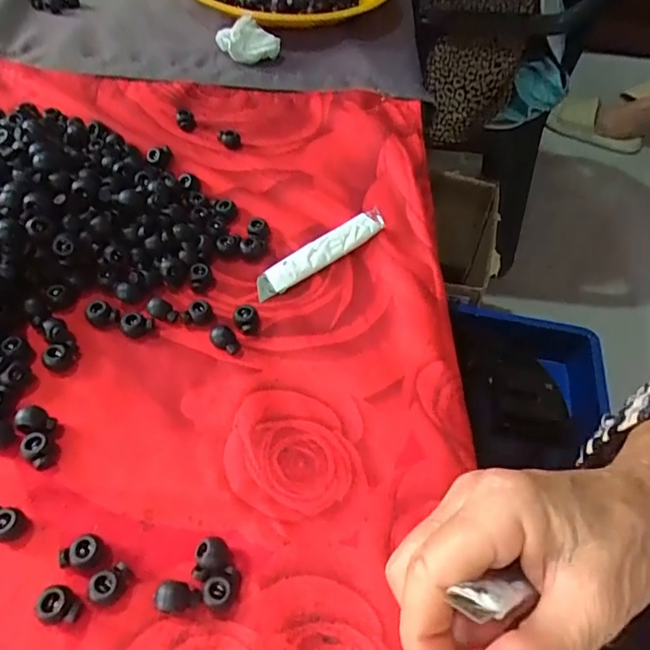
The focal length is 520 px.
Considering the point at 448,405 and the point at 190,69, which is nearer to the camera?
the point at 448,405

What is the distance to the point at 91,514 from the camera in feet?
0.85

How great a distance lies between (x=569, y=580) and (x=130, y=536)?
0.20 metres

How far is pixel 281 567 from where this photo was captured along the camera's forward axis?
24.6cm

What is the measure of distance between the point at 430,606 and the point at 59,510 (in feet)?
0.60

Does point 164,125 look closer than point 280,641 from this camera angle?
No

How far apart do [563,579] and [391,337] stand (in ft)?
0.57

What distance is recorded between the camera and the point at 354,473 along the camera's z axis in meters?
0.27

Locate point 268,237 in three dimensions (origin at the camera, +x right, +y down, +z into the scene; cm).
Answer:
(-4.0, -6.2, 36.8)

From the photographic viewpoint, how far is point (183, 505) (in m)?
0.26

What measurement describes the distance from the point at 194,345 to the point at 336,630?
172mm

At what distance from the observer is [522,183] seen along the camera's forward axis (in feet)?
3.29

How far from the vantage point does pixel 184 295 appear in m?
0.34

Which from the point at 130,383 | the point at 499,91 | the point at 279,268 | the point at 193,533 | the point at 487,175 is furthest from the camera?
the point at 487,175

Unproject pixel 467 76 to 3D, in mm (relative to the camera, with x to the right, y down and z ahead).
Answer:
(204, -355, 745)

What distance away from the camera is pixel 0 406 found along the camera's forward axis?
273 mm

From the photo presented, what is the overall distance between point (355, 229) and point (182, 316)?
0.14 metres

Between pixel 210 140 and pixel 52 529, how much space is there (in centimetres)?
31.2

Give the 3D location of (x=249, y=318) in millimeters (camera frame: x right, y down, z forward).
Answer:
(-46, -4, 320)

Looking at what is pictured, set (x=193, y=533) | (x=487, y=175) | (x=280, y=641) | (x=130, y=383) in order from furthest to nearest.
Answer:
(x=487, y=175) > (x=130, y=383) > (x=193, y=533) > (x=280, y=641)

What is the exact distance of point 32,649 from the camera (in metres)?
0.22

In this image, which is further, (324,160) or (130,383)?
(324,160)

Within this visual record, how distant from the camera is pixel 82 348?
0.31m
